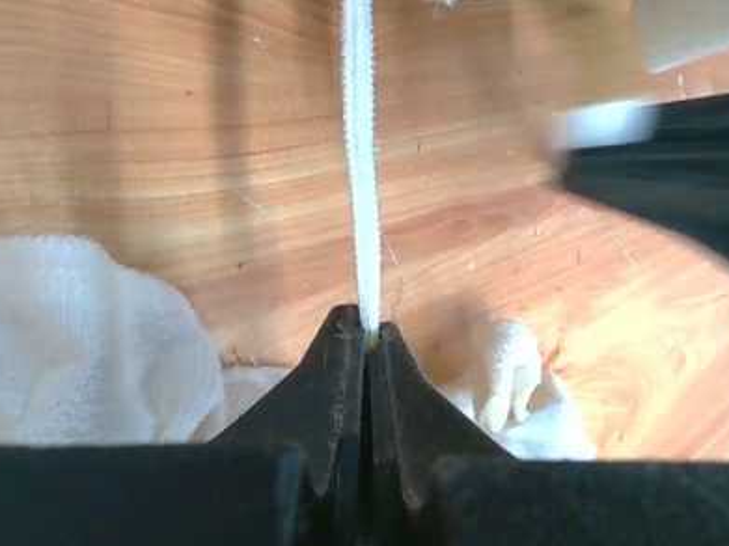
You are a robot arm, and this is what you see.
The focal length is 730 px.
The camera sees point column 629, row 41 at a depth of 31.0 cm.
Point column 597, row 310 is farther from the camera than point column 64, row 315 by 17.6 cm.
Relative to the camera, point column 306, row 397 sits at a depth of 9.8 cm.
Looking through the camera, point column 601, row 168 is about 12.7 cm away.
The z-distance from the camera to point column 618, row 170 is 12.6 cm.
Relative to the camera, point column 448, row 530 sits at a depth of 3.4 cm.
